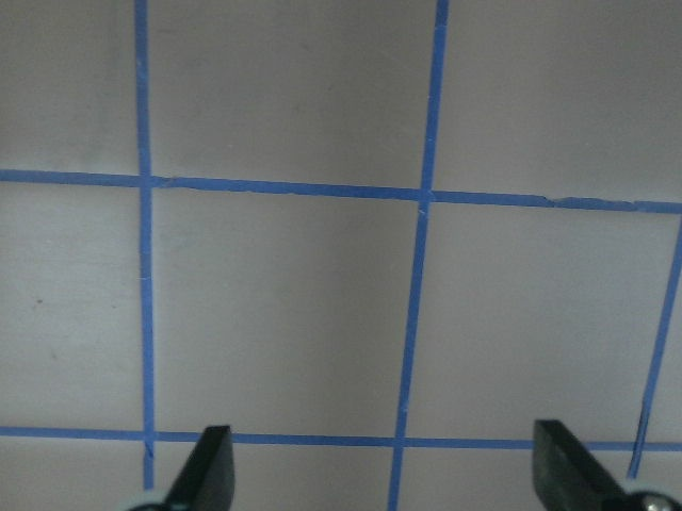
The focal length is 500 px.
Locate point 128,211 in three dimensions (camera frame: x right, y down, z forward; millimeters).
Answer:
(-183, -38, 422)

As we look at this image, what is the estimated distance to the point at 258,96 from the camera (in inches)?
15.97

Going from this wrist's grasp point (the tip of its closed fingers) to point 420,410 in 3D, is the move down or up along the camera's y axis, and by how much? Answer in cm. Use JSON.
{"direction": "down", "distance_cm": 9.1}

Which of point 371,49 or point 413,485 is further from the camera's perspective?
point 413,485

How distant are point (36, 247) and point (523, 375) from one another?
454 mm

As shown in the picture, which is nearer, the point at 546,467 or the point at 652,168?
the point at 546,467

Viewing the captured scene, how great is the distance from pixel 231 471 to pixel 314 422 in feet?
1.12

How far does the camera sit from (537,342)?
1.524 ft

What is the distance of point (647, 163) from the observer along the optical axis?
43.1cm

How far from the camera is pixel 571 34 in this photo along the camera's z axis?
0.41 m

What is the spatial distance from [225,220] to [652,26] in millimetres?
392

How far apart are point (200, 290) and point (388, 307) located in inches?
6.63

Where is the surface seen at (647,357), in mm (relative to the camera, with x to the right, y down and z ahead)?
(291, 97, 473)

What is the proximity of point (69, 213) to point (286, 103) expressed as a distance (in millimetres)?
206

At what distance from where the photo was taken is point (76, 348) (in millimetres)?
447

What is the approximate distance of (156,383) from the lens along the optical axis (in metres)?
0.46

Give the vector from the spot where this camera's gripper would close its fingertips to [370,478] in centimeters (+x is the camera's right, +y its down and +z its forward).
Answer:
(1.5, 16.3, 32.9)

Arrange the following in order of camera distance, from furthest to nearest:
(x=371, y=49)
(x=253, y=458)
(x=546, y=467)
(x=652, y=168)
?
(x=253, y=458), (x=652, y=168), (x=371, y=49), (x=546, y=467)

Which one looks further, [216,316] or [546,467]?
[216,316]

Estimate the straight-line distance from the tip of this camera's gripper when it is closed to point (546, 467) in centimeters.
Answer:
5.0

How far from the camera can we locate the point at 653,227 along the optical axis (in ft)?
1.46

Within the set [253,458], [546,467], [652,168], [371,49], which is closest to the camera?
[546,467]

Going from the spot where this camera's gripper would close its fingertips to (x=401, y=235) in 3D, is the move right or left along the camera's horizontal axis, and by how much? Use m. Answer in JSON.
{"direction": "right", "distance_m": 0.039}

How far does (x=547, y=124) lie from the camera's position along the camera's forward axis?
1.378 ft

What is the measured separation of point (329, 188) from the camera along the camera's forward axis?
16.72 inches

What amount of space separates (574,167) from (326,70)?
228 millimetres

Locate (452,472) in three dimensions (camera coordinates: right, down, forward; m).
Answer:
(0.108, 0.215, 0.491)
